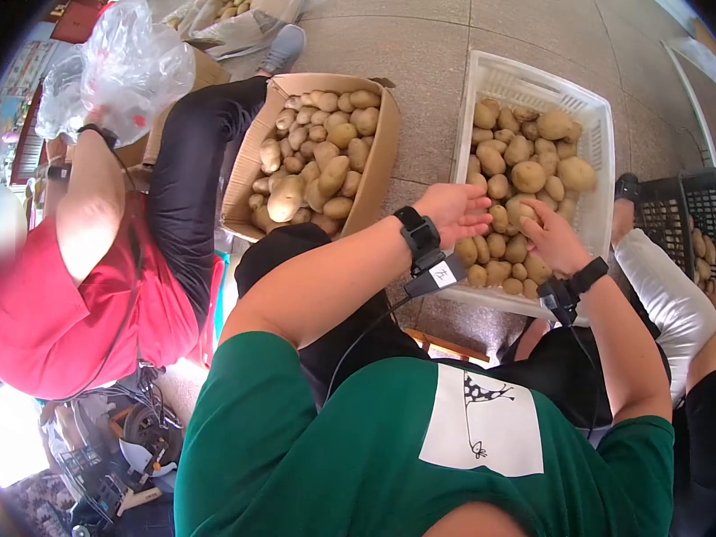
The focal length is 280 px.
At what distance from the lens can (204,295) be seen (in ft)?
1.64

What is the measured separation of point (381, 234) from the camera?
11.27 inches

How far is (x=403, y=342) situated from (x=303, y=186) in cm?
38.0

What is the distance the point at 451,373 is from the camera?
27.1 centimetres

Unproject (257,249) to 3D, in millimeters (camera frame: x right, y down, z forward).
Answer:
(-135, -27, 351)

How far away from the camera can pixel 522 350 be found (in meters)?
0.54

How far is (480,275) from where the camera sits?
45.2 centimetres

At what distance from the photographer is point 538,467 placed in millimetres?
150

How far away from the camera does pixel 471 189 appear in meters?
0.31

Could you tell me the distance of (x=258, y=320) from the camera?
259mm

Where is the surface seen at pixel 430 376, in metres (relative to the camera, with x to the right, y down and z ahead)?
(0.074, 0.112, 0.262)

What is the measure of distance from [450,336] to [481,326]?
3.44 inches

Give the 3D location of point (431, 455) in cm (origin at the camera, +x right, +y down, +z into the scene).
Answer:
(6.0, 15.5, 18.4)

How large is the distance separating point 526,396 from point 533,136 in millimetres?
549

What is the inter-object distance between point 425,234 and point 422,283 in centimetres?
5.4

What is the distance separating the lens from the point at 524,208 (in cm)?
35.5

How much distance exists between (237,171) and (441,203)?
1.629ft

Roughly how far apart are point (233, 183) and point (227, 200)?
4.2 centimetres
